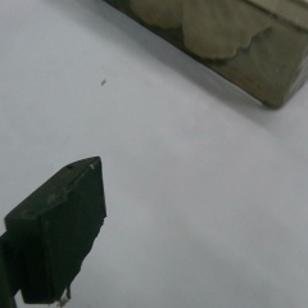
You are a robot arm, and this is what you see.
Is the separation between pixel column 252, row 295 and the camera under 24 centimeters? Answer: yes
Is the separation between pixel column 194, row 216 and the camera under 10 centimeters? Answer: no
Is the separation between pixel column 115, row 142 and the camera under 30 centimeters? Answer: yes
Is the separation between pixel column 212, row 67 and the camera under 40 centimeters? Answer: yes
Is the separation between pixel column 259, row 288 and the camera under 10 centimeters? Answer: no
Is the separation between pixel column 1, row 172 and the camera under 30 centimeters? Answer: yes
